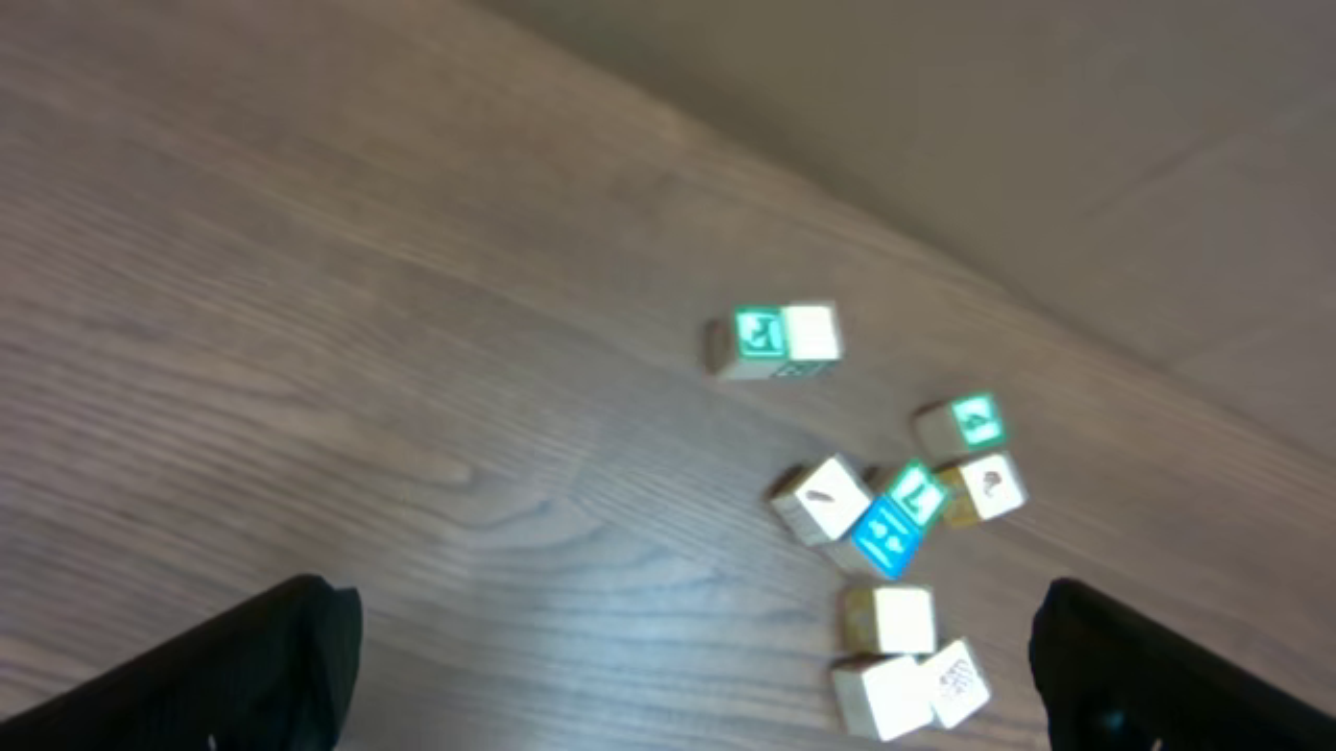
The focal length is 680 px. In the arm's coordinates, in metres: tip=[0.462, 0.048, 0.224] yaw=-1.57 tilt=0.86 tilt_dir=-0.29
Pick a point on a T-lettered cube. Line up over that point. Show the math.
T-lettered cube: at (823, 501)
Where the gripper would land: (503, 621)
Error right in the picture ≈ 0.146 m
Error up in the picture ≈ 0.059 m
Picture right, in the arm's axes = (cos(yaw), sin(yaw)) = (cos(-1.57), sin(-1.57)) = (0.001, -1.000)
Picture up, in the arm's axes = (-sin(yaw), cos(yaw)) = (1.000, 0.001)
Move = error right × picture right + error up × picture up = 0.146 × (0.001, -1.000) + 0.059 × (1.000, 0.001) = (0.059, -0.146) m
New position = tip + move = (0.462, 0.048) + (0.059, -0.146) = (0.521, -0.098) m
Length of the move = √(0.059² + (-0.146)²) = 0.157 m
Lined up to begin with (within 0.02 m)? 0.157 ≥ 0.02, so no
